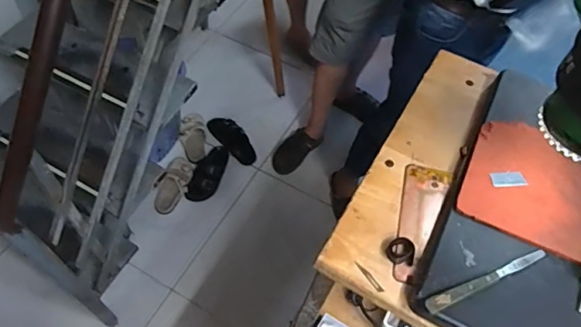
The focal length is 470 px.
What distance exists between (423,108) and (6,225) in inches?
28.79

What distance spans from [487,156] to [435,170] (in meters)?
0.058

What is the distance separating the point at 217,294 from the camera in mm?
1524

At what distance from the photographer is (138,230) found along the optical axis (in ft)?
5.339

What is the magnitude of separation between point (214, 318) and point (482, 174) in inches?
45.42

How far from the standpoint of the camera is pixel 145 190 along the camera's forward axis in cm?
132.2

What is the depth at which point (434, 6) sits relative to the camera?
114.4 cm

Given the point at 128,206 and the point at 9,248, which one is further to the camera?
the point at 9,248

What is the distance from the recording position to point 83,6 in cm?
141.9

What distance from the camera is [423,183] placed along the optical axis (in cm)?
56.1

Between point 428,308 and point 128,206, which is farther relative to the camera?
point 128,206

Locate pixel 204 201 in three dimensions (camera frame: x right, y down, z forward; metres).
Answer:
(-0.328, 0.144, 1.736)

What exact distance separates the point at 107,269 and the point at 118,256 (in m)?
0.076

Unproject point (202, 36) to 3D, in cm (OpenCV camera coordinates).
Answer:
(-41.4, -58.1, 218.2)

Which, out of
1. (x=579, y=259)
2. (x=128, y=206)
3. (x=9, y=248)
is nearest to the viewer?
(x=579, y=259)

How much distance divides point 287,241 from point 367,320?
0.766m

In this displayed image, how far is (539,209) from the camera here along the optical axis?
0.529 meters

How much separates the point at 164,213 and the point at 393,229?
130.9 centimetres

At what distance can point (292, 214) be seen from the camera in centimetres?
167.7

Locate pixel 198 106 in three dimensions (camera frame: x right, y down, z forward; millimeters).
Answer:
(-421, -252, 2107)

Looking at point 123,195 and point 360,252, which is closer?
point 360,252

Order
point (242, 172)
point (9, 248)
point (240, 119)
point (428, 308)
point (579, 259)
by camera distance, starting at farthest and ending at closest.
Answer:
1. point (240, 119)
2. point (242, 172)
3. point (9, 248)
4. point (579, 259)
5. point (428, 308)

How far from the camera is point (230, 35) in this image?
2309 mm
